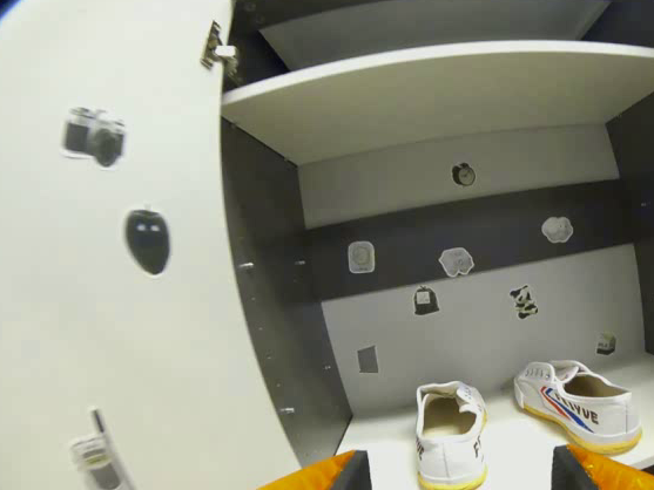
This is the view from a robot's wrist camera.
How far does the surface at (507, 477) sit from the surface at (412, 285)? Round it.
Around 31 cm.
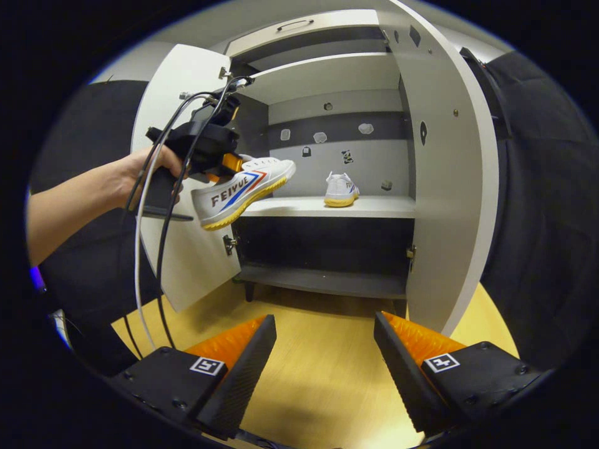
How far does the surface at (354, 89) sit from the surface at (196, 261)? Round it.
Around 76 cm.
